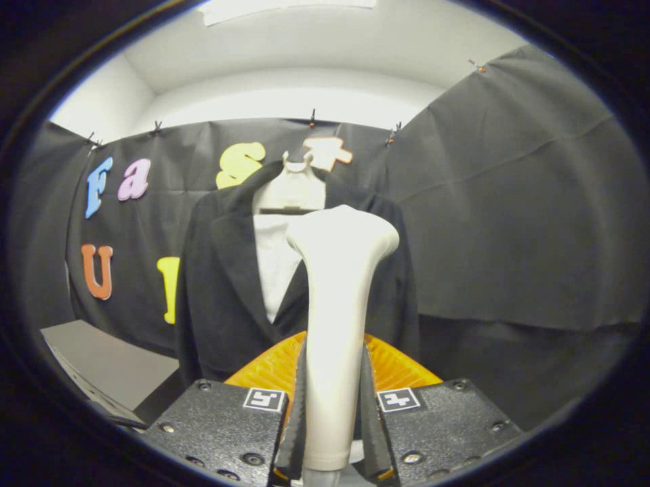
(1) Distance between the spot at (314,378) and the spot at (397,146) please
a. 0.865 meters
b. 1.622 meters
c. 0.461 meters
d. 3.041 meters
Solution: a
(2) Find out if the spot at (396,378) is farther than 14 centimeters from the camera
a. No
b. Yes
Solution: a
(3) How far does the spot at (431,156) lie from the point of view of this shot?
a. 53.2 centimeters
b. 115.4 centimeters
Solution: a
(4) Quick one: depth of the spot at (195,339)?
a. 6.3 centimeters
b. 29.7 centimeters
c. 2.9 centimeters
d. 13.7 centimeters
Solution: b
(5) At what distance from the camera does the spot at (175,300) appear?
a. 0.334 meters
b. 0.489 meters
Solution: a
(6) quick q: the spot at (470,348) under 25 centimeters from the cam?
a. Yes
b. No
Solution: b
